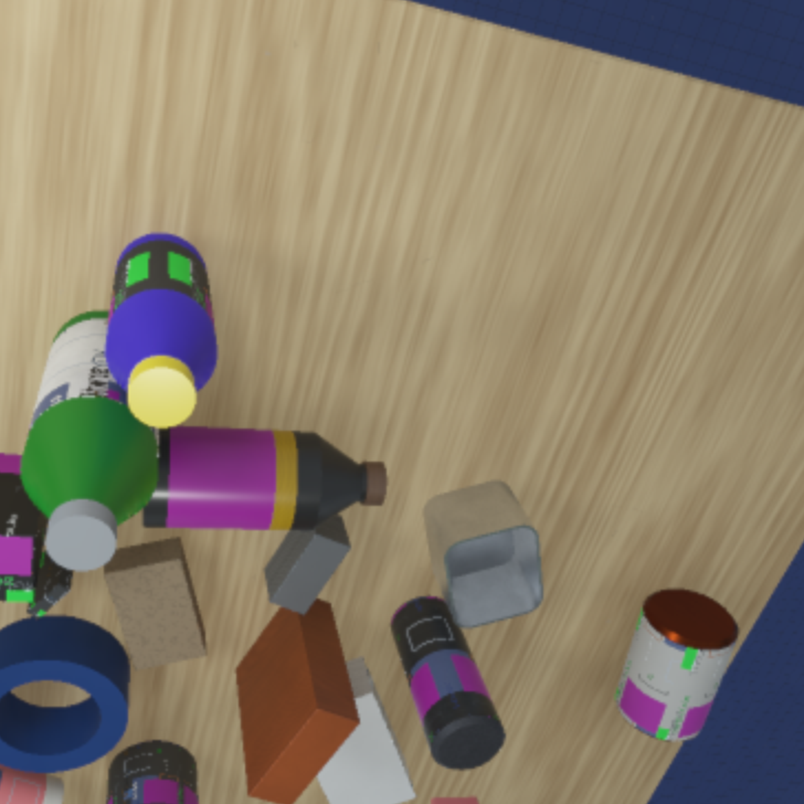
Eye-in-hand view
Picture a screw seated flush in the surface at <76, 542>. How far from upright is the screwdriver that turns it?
Approx. 0°
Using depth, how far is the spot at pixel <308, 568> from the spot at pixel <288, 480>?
Approx. 9.1 centimeters
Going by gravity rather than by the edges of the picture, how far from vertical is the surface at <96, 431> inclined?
Approx. 27°
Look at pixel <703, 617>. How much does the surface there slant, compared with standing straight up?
Approx. 0°
